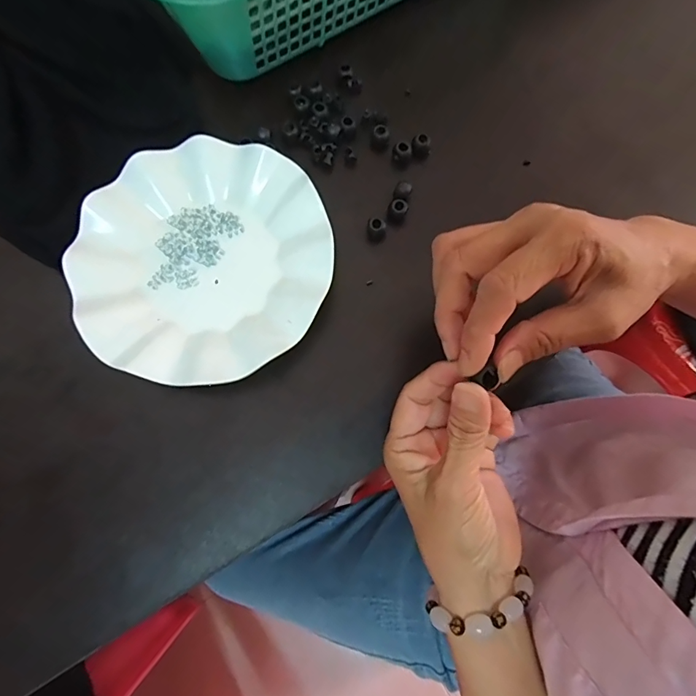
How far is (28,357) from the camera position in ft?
1.025

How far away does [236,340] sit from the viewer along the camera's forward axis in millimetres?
299

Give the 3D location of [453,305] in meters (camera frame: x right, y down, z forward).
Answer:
(0.055, -0.022, 0.219)

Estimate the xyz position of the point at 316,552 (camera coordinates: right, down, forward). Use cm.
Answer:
(-3.8, 24.4, 50.0)

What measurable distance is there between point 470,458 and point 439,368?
0.161ft

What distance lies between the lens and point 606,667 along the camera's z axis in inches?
7.53

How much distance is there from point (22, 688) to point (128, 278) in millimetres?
277

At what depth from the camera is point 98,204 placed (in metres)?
0.310

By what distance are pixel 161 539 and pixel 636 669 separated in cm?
26.9

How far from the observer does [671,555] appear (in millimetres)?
199

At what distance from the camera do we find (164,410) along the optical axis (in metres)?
0.307

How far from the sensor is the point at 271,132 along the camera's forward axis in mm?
340

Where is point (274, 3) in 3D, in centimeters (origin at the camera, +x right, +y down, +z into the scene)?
(-5.2, -24.2, 29.5)

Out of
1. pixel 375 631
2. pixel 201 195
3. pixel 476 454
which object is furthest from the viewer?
pixel 375 631

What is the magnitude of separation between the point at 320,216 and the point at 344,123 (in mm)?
91

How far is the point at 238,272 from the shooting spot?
319 millimetres

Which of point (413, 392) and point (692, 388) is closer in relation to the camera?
point (413, 392)

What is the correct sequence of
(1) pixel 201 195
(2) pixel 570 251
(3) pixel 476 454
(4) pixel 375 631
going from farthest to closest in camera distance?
(4) pixel 375 631, (1) pixel 201 195, (3) pixel 476 454, (2) pixel 570 251

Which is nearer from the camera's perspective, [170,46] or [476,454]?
[476,454]

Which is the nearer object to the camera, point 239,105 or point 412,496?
point 412,496

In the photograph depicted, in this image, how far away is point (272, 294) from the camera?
0.311 m

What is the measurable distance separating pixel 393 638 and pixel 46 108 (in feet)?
1.813

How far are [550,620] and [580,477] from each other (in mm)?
110
